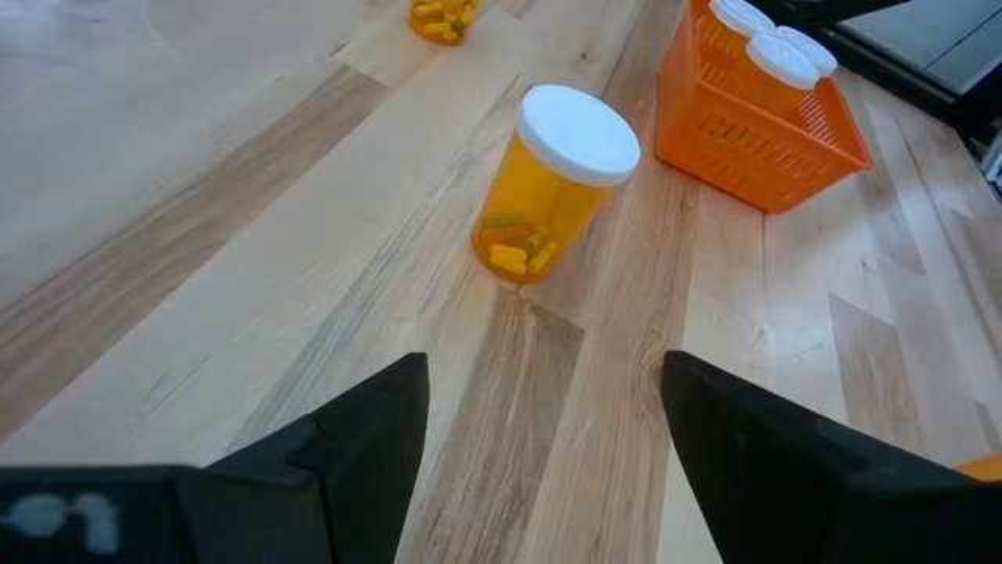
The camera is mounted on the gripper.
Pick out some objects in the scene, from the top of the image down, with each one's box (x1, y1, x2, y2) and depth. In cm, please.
1. orange plastic basket: [656, 0, 872, 213]; 28.4 cm
2. orange pill bottle: [697, 0, 775, 72]; 32.0 cm
3. orange pill bottle: [777, 25, 838, 78]; 31.4 cm
4. orange pill bottle: [723, 34, 820, 116]; 28.7 cm
5. orange pill bottle: [473, 85, 640, 284]; 16.1 cm

